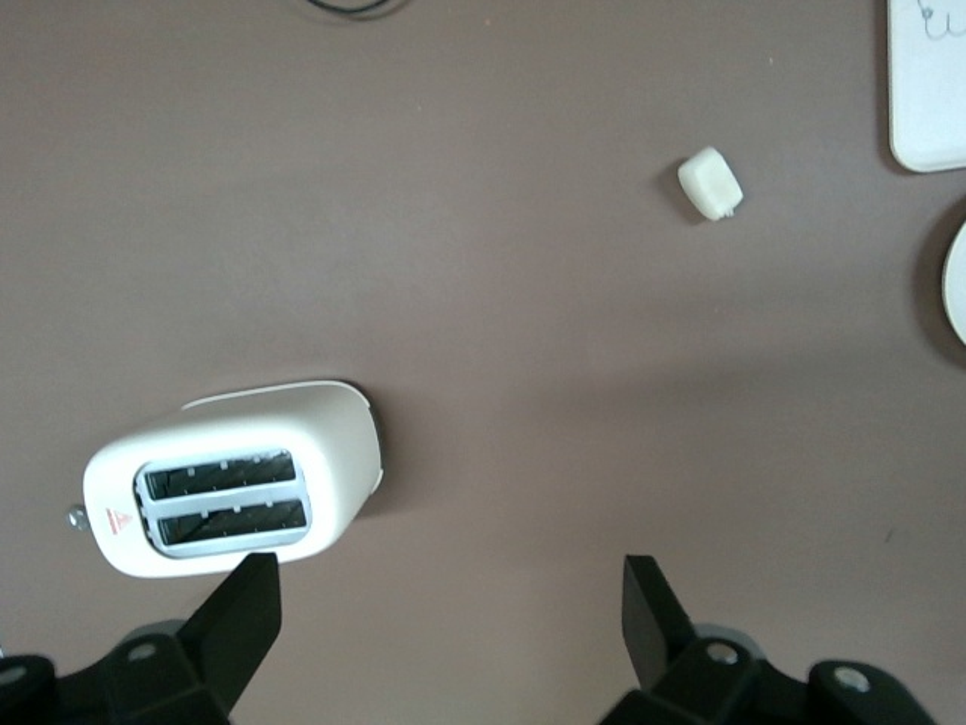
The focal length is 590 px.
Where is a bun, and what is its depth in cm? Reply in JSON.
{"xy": [710, 185], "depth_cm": 55.9}
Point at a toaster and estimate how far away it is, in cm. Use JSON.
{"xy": [234, 476], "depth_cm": 51.6}
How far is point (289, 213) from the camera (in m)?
0.602
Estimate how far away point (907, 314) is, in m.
0.595
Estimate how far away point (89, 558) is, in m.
0.670
